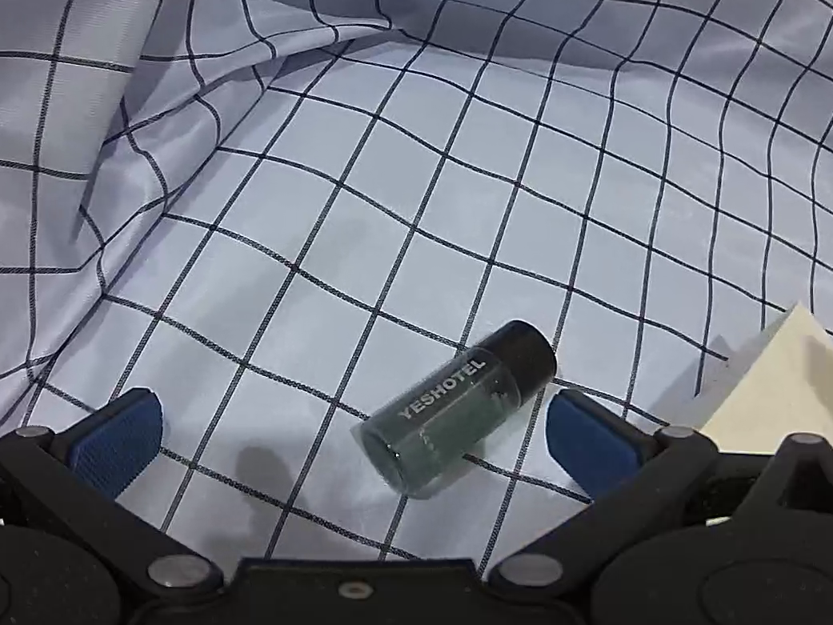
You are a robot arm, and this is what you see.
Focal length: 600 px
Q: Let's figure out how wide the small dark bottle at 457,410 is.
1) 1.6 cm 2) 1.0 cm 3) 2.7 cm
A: 3) 2.7 cm
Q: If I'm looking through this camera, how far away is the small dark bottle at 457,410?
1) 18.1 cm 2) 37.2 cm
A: 1) 18.1 cm
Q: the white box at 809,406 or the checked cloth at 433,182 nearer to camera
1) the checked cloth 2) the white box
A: 2) the white box
